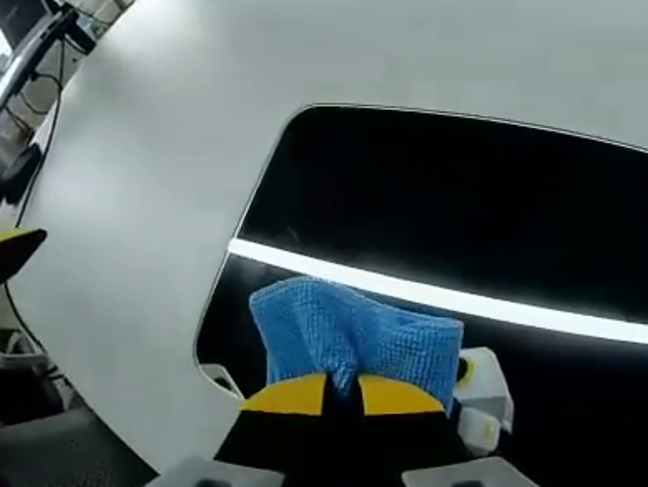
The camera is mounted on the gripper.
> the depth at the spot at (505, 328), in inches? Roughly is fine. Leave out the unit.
5
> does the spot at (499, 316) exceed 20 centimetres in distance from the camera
No.
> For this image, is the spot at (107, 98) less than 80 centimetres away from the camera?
Yes.
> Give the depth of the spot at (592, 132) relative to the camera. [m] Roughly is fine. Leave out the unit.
0.14
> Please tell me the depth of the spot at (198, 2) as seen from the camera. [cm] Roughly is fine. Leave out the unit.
37
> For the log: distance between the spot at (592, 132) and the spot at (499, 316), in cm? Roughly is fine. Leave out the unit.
11
